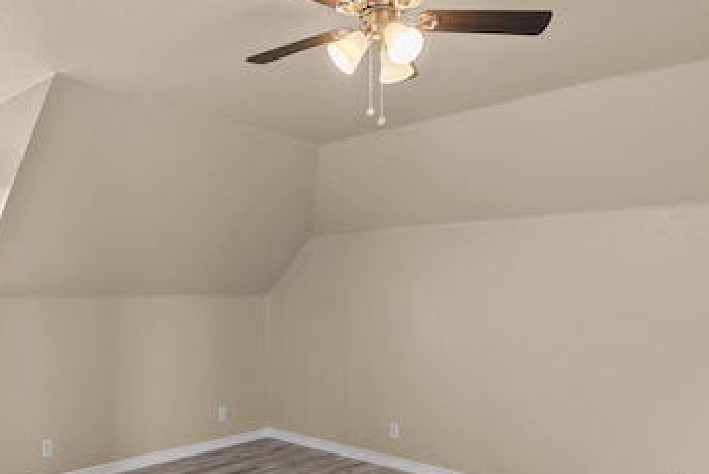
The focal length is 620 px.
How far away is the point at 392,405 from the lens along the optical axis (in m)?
4.89

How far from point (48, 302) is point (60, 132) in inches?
54.9

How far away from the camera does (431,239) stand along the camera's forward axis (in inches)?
190

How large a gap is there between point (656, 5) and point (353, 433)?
3751 millimetres

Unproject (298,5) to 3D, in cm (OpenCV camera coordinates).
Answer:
(-23, -89, 254)

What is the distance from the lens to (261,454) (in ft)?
16.7

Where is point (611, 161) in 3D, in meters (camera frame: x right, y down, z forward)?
(1.47, -0.41, 3.78)

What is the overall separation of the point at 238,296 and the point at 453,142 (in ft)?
8.24

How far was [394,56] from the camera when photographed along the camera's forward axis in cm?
216

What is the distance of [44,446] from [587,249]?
3.92m

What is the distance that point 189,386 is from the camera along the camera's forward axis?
5067mm

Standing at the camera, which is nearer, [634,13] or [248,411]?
[634,13]

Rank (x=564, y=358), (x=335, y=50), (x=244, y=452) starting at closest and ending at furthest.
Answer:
(x=335, y=50)
(x=564, y=358)
(x=244, y=452)

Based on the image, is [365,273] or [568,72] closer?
[568,72]

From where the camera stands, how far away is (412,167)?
447 cm

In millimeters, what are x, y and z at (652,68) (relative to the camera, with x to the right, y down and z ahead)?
(1460, -807, 3319)

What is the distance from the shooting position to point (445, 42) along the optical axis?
2919 millimetres

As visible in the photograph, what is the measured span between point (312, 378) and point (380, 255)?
1304 mm

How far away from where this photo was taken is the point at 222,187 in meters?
4.54

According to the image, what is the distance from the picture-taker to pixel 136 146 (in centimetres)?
388

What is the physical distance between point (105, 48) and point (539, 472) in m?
3.65

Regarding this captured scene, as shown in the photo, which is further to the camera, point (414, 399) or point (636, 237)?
point (414, 399)

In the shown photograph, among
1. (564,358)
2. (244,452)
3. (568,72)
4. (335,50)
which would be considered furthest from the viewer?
(244,452)
